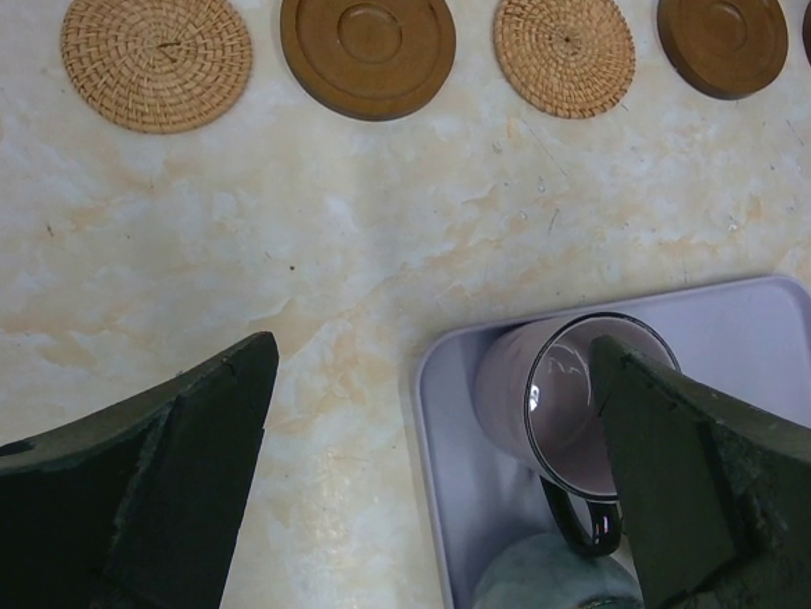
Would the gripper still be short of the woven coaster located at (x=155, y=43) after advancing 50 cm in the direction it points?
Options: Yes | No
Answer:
No
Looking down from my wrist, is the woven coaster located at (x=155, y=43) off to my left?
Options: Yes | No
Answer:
Yes
